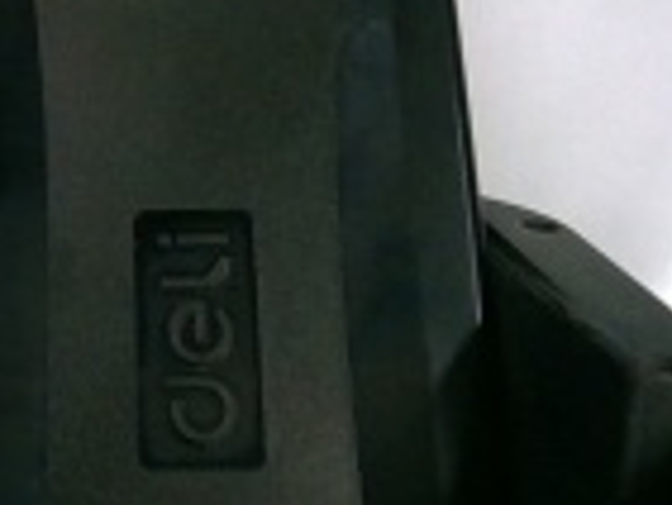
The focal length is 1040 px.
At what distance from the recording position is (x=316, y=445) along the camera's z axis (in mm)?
79

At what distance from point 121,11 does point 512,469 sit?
0.047 metres

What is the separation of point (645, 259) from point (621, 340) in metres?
0.060

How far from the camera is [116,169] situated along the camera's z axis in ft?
0.267

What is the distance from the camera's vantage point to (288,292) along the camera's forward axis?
0.082m

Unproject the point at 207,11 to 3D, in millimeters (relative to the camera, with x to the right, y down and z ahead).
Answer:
(-11, -20, 86)

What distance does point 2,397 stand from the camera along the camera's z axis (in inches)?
2.95

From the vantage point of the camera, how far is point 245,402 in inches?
3.10

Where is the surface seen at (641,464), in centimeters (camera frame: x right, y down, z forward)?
(1.8, 1.3, 7.0)

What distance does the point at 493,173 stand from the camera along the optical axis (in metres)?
0.129

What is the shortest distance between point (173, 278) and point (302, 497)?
0.019m

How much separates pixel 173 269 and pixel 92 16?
0.075ft

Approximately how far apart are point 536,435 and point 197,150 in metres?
0.033

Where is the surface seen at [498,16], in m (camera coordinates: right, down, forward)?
(0.019, -0.029, 0.134)

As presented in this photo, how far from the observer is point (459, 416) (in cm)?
8.3

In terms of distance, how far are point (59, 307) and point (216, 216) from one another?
14mm

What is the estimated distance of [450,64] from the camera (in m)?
0.090

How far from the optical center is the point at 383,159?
0.284ft
